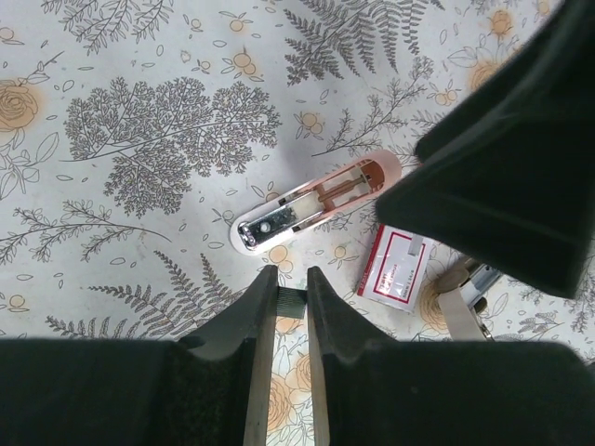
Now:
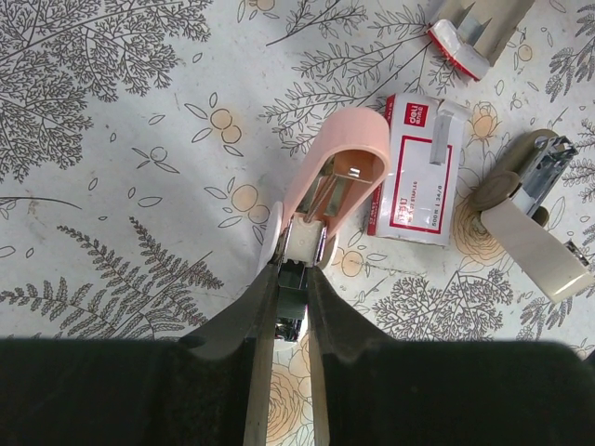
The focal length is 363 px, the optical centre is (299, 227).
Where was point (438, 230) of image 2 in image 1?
[406, 301]
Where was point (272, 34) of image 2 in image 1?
[317, 149]
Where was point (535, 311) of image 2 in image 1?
hidden
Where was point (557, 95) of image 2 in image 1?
hidden
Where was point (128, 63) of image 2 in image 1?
[221, 154]
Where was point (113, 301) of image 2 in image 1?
[177, 307]
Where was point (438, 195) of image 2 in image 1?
[410, 276]
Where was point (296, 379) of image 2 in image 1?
[288, 389]
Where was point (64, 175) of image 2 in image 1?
[166, 218]
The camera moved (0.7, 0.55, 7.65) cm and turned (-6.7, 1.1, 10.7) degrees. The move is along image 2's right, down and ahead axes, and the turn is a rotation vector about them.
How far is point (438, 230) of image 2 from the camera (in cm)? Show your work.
Same point in image 1: (406, 301)
Lens distortion: small
Corrected for the turn = (406, 301) rotated by (6.7, -1.1, -10.7) degrees = (405, 238)
Shift in x = 405 − 438 = -33 px
Pixels from centre = 405 − 299 = 106 px
Depth = (focal length × move right − pixels from centre × move ahead) ÷ shift = (363 × 0.7 − 106 × 7.65) ÷ (-33) = (254.1 − 810.9) ÷ (-33) = -556.8 ÷ (-33) = 16.9 cm
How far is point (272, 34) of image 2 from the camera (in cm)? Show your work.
Same point in image 1: (317, 149)
Lens distortion: small
Corrected for the turn = (317, 149) rotated by (6.7, -1.1, -10.7) degrees = (291, 102)
Shift in y = 102 − 34 = 68 px
Pixels from centre = 102 − 227 = -125 px
Depth = (focal length × move down − pixels from centre × move ahead) ÷ shift = (363 × 0.55 − (-125) × 7.65) ÷ 68 = (199.65 − (-956.25)) ÷ 68 = 1155.9 ÷ 68 = 17.0 cm
